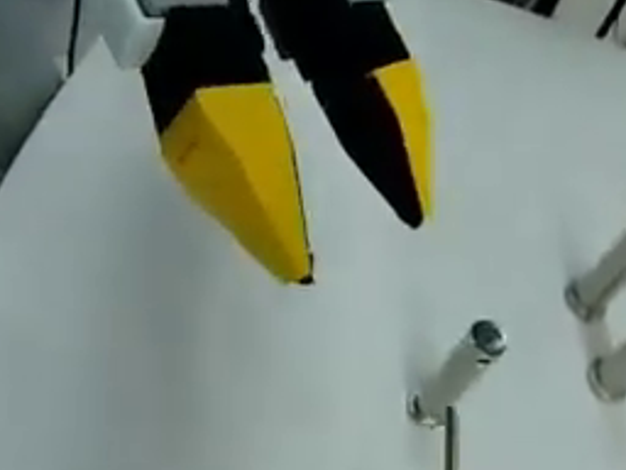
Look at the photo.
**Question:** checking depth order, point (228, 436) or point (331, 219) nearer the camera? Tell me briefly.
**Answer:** Comparing point (228, 436) with point (331, 219), the nearer to the camera is point (228, 436).

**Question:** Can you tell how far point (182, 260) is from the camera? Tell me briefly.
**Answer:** Along the camera's viewing axis, point (182, 260) is 23.3 centimeters out.

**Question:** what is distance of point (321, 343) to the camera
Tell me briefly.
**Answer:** Relative to the camera, point (321, 343) sits at a depth of 21.6 centimeters.

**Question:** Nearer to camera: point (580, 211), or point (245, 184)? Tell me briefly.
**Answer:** From the camera's viewpoint, the closer of point (580, 211) and point (245, 184) is point (245, 184).

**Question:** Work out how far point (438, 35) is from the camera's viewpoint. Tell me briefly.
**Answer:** From the viewpoint of this photo, point (438, 35) is 42.0 centimeters away.

